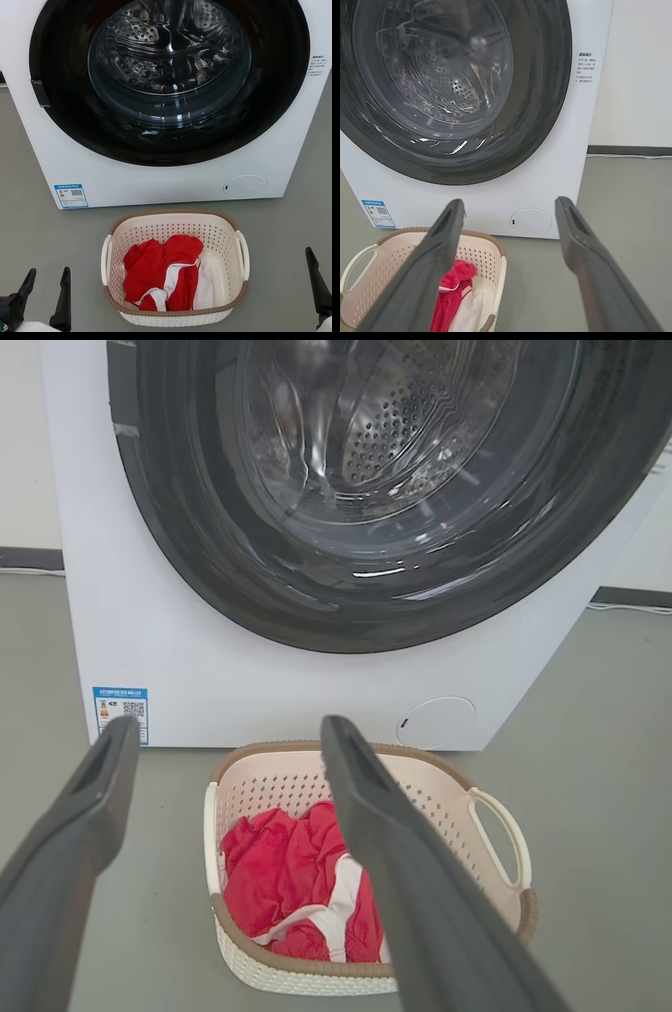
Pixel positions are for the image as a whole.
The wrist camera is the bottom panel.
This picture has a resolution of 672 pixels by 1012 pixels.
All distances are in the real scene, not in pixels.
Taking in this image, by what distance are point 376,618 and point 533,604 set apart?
192 mm

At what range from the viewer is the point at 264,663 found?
550 millimetres

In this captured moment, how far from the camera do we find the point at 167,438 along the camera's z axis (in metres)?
0.348

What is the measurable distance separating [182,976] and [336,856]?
19.6 centimetres

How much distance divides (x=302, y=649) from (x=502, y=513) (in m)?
0.249

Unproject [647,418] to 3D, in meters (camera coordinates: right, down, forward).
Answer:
(0.263, -0.220, 0.431)

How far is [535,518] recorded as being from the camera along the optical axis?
48.8 centimetres

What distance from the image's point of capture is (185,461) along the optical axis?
1.203ft

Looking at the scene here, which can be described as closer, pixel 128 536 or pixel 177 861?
pixel 128 536

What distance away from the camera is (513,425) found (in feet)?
1.487

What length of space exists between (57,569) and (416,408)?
0.850 m

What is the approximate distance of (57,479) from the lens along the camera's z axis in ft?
1.156

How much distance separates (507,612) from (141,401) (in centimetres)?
44.9

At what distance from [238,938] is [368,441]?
1.495 ft

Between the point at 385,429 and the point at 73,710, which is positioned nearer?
the point at 385,429

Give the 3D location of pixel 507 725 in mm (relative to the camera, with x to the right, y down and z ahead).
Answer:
(283, 82, 851)

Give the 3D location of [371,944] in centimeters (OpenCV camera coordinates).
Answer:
(3.1, 24.7, 43.7)

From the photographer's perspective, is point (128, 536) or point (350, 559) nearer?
point (128, 536)

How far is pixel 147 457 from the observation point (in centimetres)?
34.7

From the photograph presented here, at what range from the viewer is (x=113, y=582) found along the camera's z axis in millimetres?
433

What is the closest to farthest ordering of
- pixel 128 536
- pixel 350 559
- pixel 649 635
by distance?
pixel 128 536 → pixel 350 559 → pixel 649 635

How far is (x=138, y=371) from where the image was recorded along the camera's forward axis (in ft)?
1.003

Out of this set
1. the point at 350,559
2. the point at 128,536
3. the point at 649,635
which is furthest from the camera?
the point at 649,635
